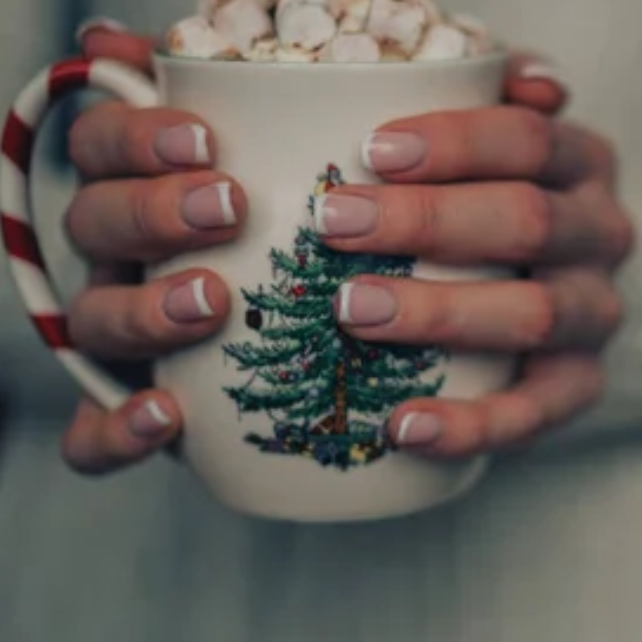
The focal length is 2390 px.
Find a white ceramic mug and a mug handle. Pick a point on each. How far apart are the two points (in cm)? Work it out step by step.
White ceramic mug: pixel (279, 282), depth ≈ 54.9 cm
Mug handle: pixel (22, 204), depth ≈ 57.3 cm
Offset in the image plane ≈ 6.8 cm
Depth offset = 57.3 - 54.9 = 2.4 cm
Total distance = sqrt(offset in the image plane^2 + depth offset^2) = sqrt(6.8^2 + 2.4^2) = 7.2 cm
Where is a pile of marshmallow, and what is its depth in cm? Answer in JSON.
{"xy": [324, 17], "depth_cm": 55.5}
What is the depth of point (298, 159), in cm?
54.6
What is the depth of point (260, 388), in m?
0.558
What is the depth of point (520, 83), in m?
0.611
